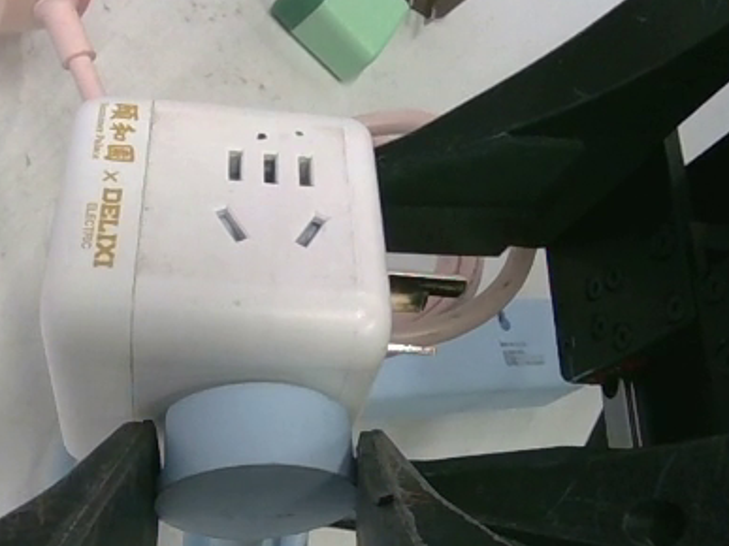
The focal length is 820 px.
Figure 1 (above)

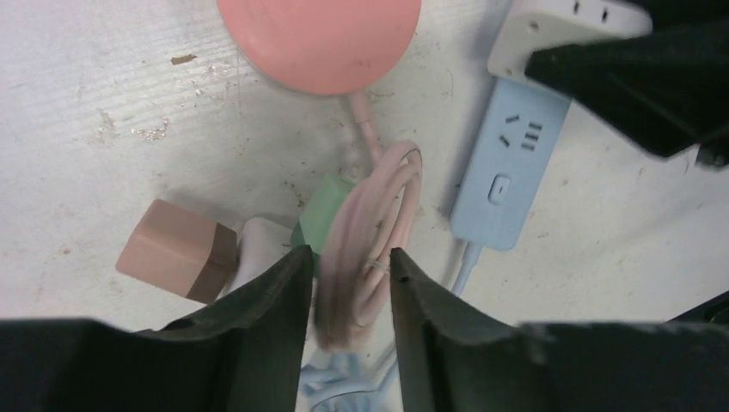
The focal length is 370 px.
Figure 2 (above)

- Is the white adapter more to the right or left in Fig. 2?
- Right.
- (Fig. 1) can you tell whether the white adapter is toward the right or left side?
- Left.
